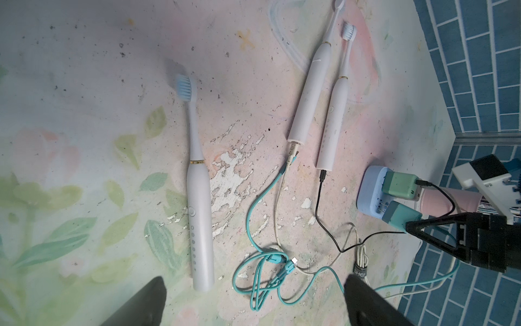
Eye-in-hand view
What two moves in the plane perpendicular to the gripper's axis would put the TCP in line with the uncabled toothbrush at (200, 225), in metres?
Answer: The gripper should go 0.057 meters left and 0.042 meters down.
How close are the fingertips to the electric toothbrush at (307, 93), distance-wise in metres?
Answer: About 0.232 meters straight-line.
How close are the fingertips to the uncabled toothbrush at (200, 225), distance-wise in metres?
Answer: About 0.111 meters straight-line.
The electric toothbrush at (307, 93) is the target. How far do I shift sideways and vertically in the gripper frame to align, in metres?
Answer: To line the gripper up with the electric toothbrush at (307, 93) in its own frame, it should move 0.073 meters right and 0.068 meters up.
